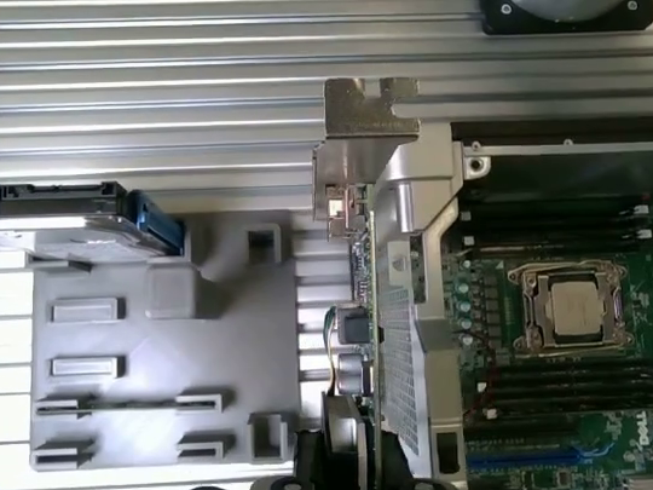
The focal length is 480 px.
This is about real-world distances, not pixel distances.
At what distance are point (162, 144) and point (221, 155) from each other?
5.4 cm

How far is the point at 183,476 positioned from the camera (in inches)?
14.78

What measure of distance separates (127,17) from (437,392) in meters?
0.42

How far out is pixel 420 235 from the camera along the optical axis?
0.26 meters

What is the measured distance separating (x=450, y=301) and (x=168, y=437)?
255 mm

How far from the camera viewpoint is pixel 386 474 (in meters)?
0.11

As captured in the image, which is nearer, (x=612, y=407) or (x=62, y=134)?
(x=612, y=407)

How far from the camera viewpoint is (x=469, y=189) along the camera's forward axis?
1.212 ft

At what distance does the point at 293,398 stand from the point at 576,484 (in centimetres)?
23.7

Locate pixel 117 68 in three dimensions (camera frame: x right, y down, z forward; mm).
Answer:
(-190, -160, 430)

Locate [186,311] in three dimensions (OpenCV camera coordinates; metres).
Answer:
(-0.076, 0.036, 0.255)

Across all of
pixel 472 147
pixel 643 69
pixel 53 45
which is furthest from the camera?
pixel 643 69

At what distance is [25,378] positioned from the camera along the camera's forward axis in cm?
38.0

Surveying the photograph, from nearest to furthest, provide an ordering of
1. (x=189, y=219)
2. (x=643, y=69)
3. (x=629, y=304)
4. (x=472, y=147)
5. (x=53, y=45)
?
(x=472, y=147) → (x=189, y=219) → (x=629, y=304) → (x=53, y=45) → (x=643, y=69)

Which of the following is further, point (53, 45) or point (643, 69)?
point (643, 69)

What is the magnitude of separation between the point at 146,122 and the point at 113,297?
15.7cm

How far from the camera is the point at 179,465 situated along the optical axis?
1.235 ft

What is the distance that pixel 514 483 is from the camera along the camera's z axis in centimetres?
37.5

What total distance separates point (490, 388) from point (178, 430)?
0.25 meters

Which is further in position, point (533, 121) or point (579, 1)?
point (579, 1)

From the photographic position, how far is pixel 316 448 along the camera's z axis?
0.391 ft

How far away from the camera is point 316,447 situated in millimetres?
120

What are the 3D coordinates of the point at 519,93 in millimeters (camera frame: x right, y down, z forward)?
(177, -138, 448)
